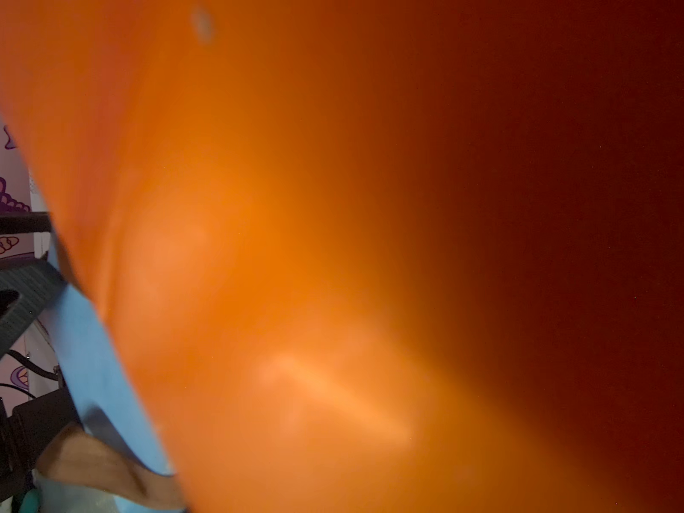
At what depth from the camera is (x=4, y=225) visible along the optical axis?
0.400 feet

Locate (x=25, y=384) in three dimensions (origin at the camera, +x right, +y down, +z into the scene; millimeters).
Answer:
(-611, 230, 498)

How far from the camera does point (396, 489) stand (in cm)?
6.4

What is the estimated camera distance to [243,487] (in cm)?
6.6

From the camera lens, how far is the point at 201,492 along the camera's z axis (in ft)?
0.305

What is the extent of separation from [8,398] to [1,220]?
0.650 metres

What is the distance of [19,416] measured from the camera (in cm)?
27.3

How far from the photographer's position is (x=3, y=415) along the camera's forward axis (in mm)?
261

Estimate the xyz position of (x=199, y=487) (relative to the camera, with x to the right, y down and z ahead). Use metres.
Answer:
(-0.048, 0.072, 0.093)

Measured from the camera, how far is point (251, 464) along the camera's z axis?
7.2 centimetres

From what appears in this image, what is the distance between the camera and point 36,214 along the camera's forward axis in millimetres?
123

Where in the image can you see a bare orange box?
(310,221)
